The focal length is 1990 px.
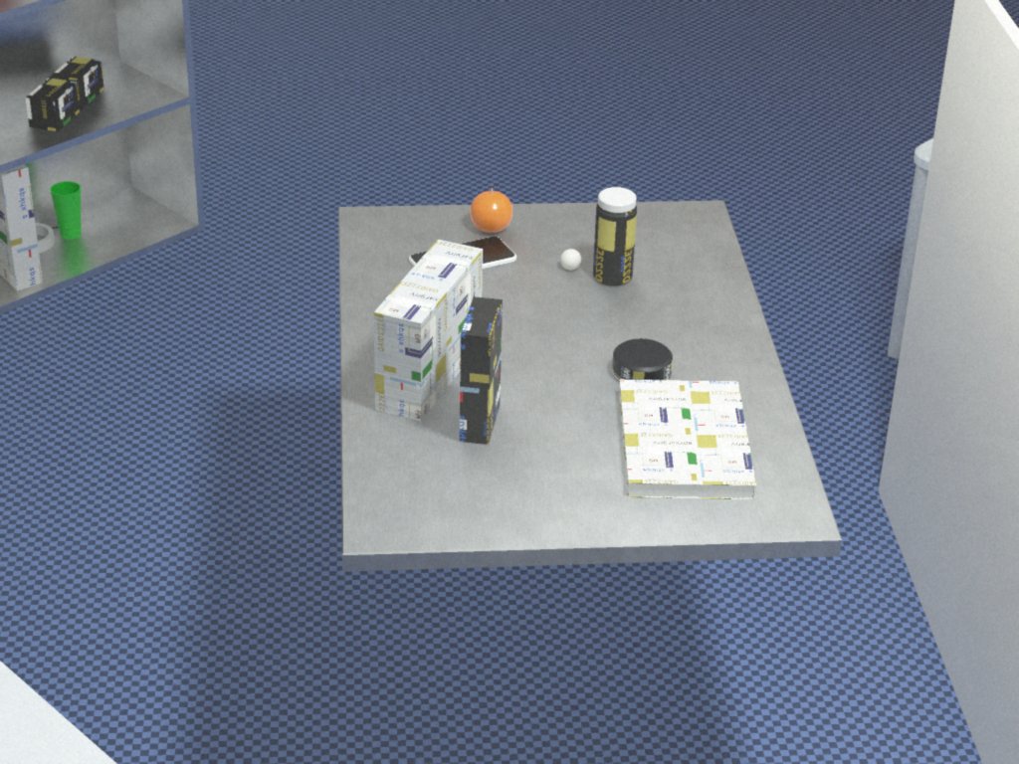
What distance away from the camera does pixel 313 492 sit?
3612 mm

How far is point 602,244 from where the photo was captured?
299.8 centimetres

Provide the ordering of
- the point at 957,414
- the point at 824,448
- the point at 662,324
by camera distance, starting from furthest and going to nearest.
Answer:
the point at 824,448
the point at 957,414
the point at 662,324

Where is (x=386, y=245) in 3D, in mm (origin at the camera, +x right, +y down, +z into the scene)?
(-193, -215, 3126)

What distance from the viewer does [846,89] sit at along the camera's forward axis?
16.708ft

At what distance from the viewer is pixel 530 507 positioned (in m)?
2.567

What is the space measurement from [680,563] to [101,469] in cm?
107.9

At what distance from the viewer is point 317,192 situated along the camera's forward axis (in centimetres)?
456.6

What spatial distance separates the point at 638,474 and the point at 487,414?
221 millimetres

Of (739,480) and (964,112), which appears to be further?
(964,112)

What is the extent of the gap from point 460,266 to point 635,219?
0.354 metres

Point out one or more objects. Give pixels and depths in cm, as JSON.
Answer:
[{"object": "ball", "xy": [570, 259], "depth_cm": 305.3}]

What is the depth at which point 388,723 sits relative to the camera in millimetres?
3117

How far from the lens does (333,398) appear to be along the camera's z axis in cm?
386.8

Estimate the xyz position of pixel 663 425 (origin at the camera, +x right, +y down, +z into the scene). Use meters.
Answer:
(0.208, 0.059, 2.689)

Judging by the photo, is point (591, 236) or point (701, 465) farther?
point (591, 236)

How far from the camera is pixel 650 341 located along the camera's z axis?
284.2 cm

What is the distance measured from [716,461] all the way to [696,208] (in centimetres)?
73.9
